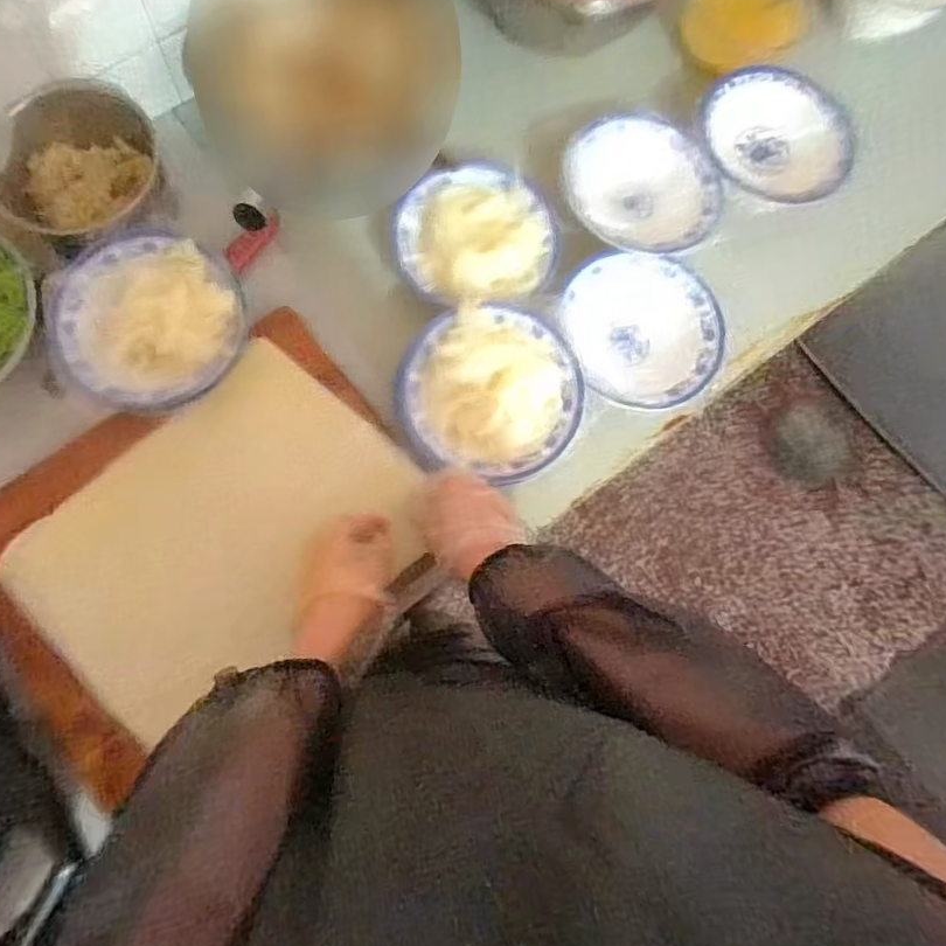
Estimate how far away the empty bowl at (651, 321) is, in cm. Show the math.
Endpoints: (558, 329), (725, 329)
Actual size ≈ 17.2 cm
Apparent size = 725 - 558 = 167 px
Focal length ≈ 670 px
Distance from the camera = focal length * actual size / apparent size = 670 * 17.2 / 167 = 69.0 cm
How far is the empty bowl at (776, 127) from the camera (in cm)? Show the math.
Endpoints: (699, 133), (854, 133)
Actual size ≈ 17.9 cm
Apparent size = 854 - 699 = 155 px
Distance from the camera = focal length * actual size / apparent size = 670 * 17.9 / 155 = 77.4 cm
